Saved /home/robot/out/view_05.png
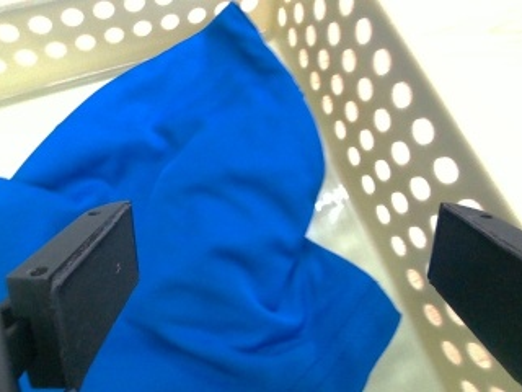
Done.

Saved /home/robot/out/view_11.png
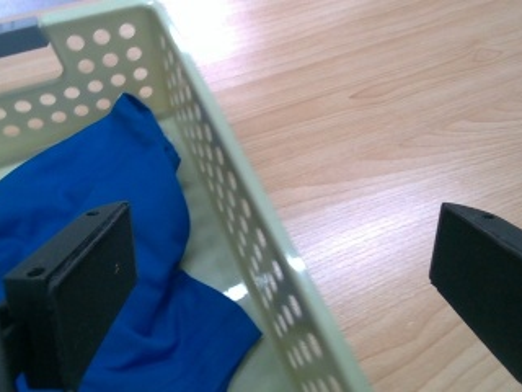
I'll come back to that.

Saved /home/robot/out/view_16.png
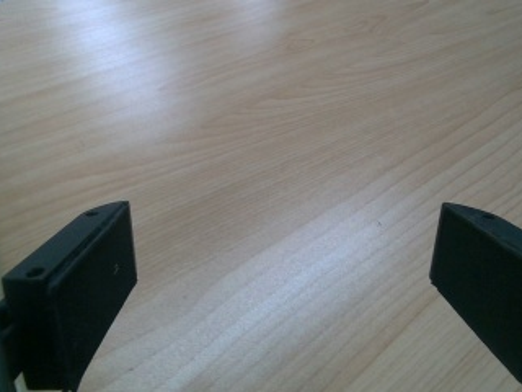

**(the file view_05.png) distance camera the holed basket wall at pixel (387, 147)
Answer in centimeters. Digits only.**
14.1

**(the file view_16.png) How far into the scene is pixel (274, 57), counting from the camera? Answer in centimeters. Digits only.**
31.2

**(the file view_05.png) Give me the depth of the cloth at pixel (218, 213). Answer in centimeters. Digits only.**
14.9

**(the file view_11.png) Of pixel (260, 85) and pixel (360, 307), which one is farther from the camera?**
pixel (260, 85)

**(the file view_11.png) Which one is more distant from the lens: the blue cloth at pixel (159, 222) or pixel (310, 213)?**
pixel (310, 213)

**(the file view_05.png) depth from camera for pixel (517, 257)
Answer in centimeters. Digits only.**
7.0

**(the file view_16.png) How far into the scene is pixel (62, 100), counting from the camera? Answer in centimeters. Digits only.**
26.2

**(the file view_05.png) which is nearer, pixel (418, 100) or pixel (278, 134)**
pixel (418, 100)

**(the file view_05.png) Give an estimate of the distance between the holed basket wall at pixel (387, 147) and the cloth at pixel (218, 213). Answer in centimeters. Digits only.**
7.4

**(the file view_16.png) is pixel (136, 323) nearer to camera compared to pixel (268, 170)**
Yep

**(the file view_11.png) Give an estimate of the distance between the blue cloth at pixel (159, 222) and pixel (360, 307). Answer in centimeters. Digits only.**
12.1

